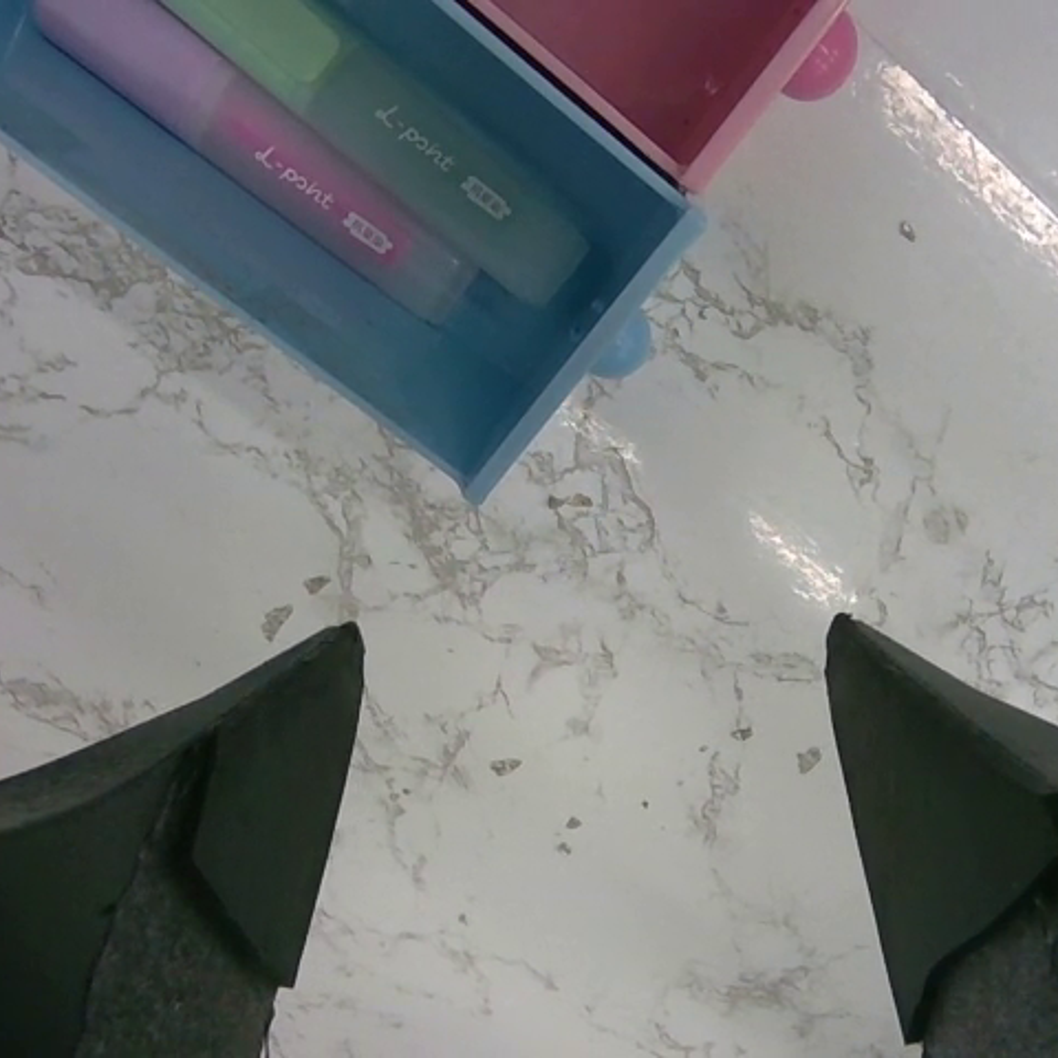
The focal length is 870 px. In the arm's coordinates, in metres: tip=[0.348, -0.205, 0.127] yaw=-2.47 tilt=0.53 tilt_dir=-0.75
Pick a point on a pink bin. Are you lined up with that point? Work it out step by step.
Pink bin: at (679, 76)
Spot straight below the gripper: (631, 462)
Gap right in the picture ≈ 0.012 m
Gap up in the picture ≈ 0.102 m
Picture right, in the arm's axes = (cos(yaw), sin(yaw)) = (cos(-2.47), sin(-2.47)) = (-0.783, -0.622)
Picture up, in the arm's axes = (-sin(yaw), cos(yaw)) = (0.622, -0.783)
Move = gap right × picture right + gap up × picture up = 0.012 × (-0.783, -0.622) + 0.102 × (0.622, -0.783) = (0.054, -0.087) m
New position = tip + move = (0.348, -0.205) + (0.054, -0.087) = (0.402, -0.292) m
Length of the move = √(0.054² + (-0.087)²) = 0.102 m
Lined up (within 0.02 m)? 0.102 ≥ 0.02, so no
